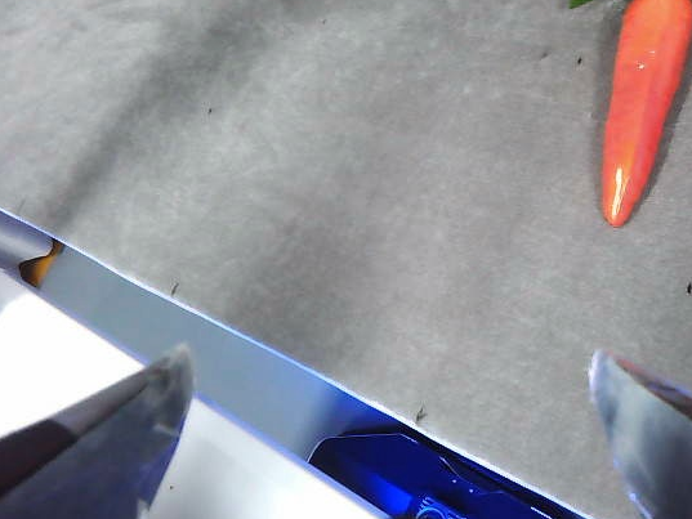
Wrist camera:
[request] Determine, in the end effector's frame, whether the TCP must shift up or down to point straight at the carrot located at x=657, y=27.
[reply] up
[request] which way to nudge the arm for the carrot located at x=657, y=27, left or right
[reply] right
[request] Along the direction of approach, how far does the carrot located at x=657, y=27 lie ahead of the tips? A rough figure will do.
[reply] 24 centimeters
